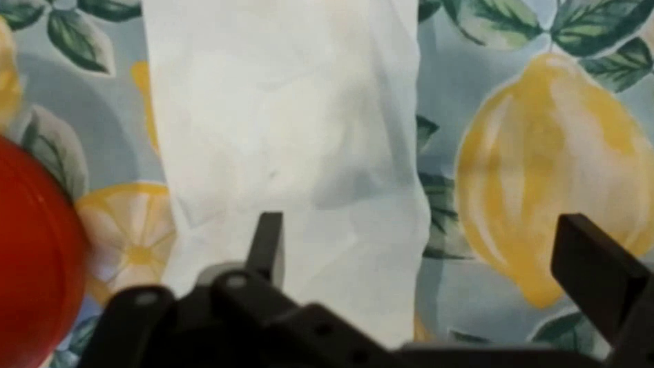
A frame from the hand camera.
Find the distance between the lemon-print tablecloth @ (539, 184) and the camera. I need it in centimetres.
18.6
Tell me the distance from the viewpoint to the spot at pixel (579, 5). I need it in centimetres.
17.1
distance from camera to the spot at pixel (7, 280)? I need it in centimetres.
17.9
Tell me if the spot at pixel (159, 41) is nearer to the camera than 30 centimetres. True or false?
true
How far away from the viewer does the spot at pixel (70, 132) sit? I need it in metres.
0.221
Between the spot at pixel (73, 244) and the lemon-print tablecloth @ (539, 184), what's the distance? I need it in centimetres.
18.8
